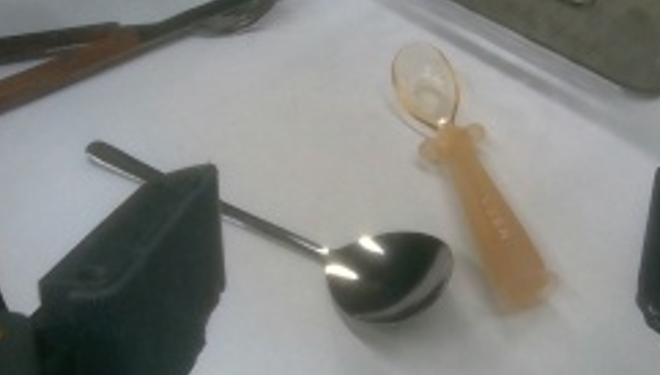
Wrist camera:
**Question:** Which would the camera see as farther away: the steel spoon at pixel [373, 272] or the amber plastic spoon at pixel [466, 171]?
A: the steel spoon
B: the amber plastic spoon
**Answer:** B

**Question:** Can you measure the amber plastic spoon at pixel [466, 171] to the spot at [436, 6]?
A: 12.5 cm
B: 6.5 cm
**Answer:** A

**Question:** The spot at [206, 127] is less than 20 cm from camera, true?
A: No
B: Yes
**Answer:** A

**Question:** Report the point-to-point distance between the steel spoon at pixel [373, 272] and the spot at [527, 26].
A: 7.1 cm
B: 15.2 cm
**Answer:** B

